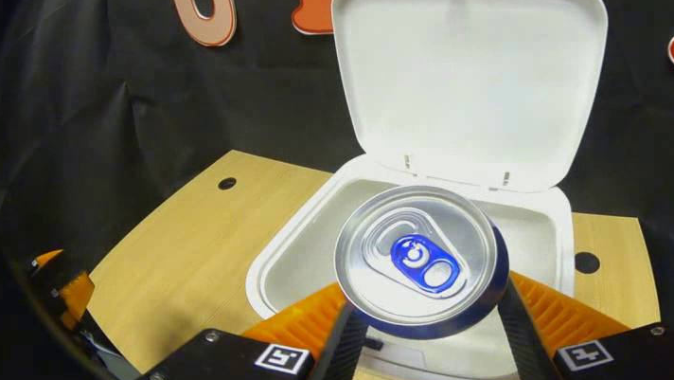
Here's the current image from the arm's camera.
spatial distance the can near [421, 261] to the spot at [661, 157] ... 0.424 m.
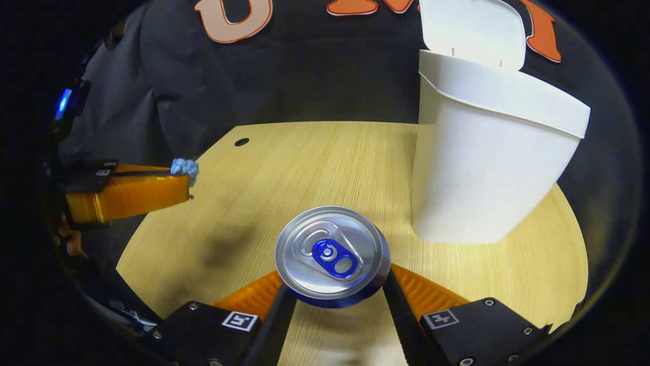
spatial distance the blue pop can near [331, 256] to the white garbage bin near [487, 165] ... 0.160 m.
